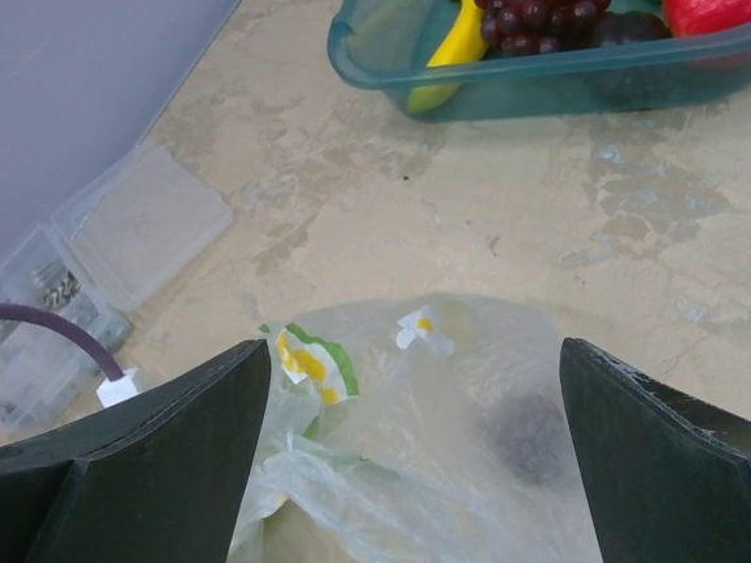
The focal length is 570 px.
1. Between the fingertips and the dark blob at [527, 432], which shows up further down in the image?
The dark blob at [527, 432]
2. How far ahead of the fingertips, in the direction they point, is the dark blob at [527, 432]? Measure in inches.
2.8 in
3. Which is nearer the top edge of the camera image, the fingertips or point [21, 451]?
The fingertips
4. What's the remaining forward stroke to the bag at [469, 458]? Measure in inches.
2.4 in
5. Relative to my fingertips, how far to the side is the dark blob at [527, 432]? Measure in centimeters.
Right by 6.6 cm
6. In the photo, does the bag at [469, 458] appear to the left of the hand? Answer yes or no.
No
